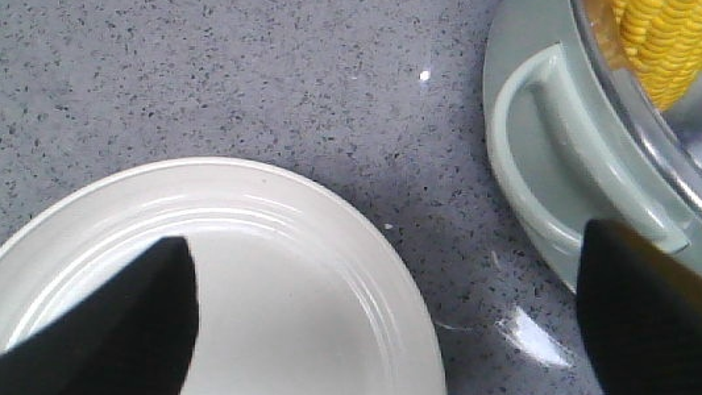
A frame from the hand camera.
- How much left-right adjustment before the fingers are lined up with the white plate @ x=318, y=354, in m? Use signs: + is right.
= -0.025
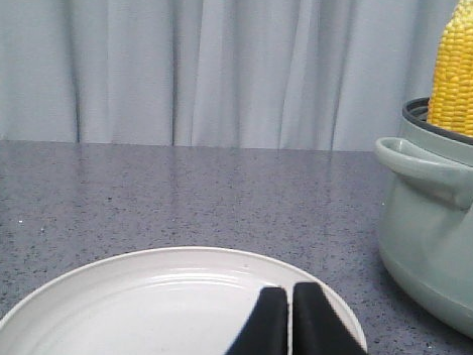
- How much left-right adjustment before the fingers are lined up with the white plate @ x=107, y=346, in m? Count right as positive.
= -0.100
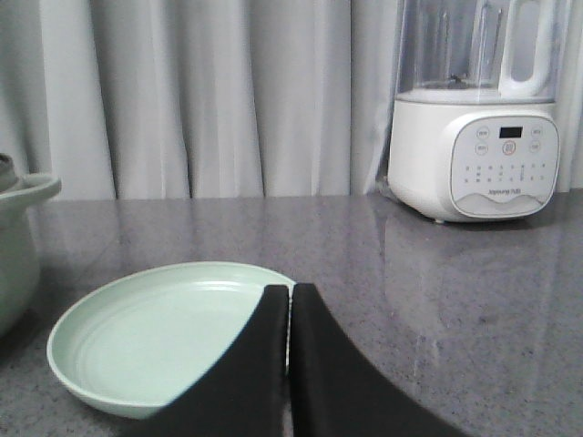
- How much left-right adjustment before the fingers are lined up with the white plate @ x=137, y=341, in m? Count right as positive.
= -0.117
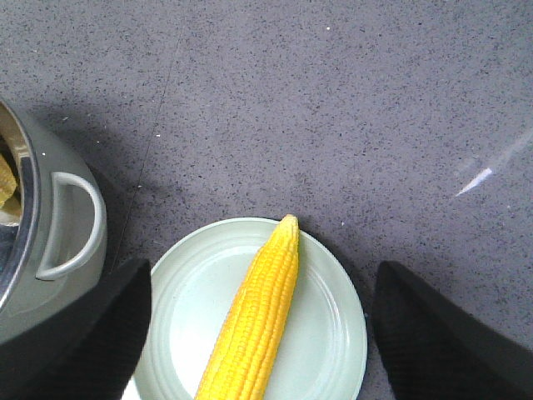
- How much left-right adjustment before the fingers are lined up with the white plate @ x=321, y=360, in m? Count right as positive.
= +0.049
